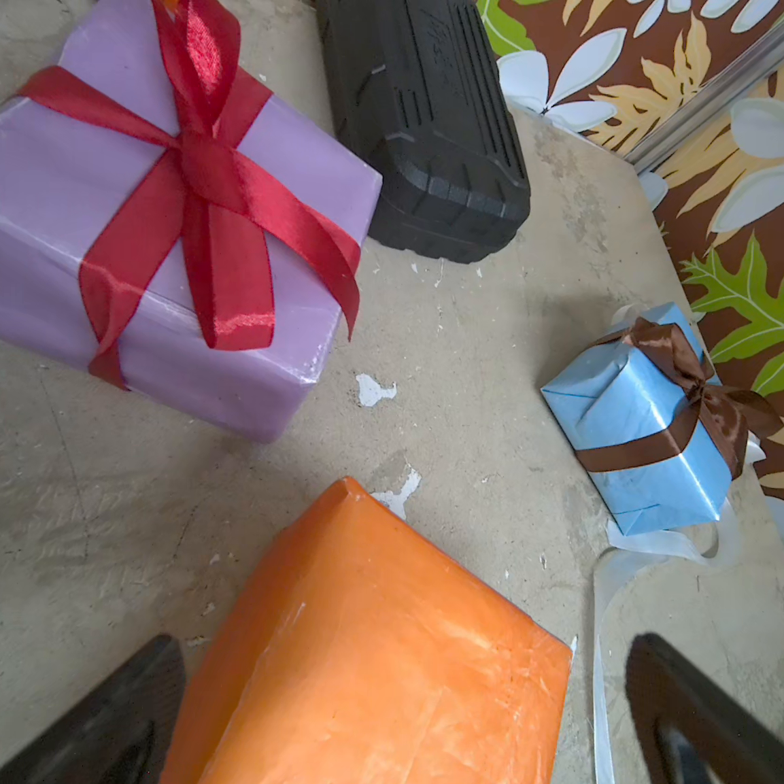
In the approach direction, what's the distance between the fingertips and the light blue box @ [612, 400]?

23cm

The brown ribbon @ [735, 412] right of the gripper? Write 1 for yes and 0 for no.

1

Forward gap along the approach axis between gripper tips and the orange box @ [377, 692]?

4cm

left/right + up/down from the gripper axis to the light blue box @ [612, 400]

15cm right, 6cm down

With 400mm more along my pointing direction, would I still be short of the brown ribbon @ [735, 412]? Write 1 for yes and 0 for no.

0

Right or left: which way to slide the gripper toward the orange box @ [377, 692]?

left

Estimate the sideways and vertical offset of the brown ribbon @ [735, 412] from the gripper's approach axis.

26cm right, 8cm down

